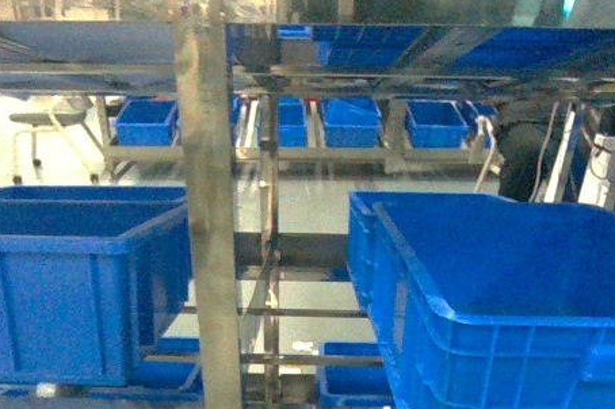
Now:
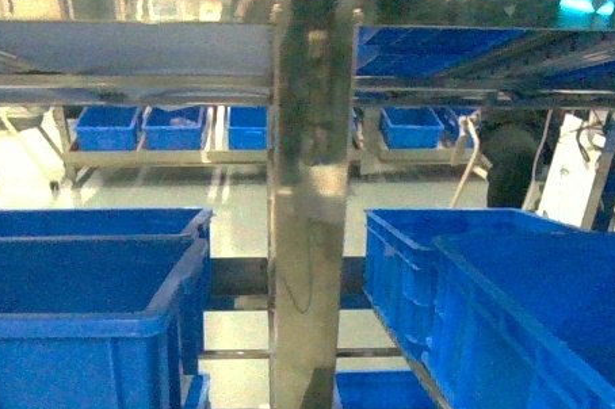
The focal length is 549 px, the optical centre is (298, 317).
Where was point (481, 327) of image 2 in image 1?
[392, 267]
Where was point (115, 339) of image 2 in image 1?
[93, 255]
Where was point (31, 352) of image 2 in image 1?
[33, 264]
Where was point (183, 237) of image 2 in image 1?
[174, 202]
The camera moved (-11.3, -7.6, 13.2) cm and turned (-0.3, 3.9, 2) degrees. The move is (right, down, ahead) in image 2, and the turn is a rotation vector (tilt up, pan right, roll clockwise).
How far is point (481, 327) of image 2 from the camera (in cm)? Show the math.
In image 1: (392, 267)
Lens distortion: small
With the camera's turn undone = (392, 267) rotated by (0.3, -3.9, -2) degrees = (352, 262)
Disparity in x = 352 - 481 = -129 px
Pixels from centre = 352 - 298 = 54 px
Depth = (focal length * move right - pixels from centre * move ahead) / disparity = (549 * (-11.3) - 54 * 13.2) / (-129) = (-6203.7 - 712.8) / (-129) = -6916.5 / (-129) = 53.6 cm
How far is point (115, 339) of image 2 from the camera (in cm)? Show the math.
In image 1: (93, 255)
Lens distortion: small
With the camera's turn undone = (93, 255) rotated by (0.3, -3.9, -2) degrees = (47, 258)
Disparity in y = 258 - 339 = -81 px
Pixels from centre = 258 - 317 = -59 px
Depth = (focal length * move down - pixels from centre * move ahead) / disparity = (549 * (-7.6) - (-59) * 13.2) / (-81) = (-4172.4 - (-778.8)) / (-81) = -3393.6 / (-81) = 41.9 cm
